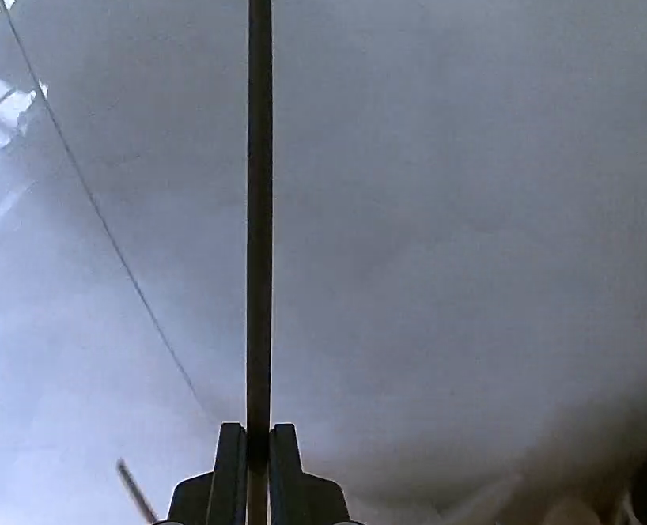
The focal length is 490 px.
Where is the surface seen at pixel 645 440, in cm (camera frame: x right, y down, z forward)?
(27.2, 13.5, 32.0)

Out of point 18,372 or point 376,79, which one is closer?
point 376,79

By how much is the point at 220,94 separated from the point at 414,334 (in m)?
0.159

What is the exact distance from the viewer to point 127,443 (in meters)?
0.324

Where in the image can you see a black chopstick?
(261, 201)

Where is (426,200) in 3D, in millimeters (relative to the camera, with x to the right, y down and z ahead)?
(48, -29, 222)

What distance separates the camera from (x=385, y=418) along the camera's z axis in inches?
11.81

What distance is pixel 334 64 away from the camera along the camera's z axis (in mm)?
189

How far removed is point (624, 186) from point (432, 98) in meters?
0.111

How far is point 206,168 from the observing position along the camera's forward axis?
0.702 ft

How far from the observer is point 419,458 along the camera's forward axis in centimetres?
32.2

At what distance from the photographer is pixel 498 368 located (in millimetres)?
276

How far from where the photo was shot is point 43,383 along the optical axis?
0.959 feet

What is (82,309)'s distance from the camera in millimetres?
258

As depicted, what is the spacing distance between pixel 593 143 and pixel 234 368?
0.231 meters

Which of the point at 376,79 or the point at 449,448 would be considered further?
the point at 449,448

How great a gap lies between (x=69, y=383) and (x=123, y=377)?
1.84 inches
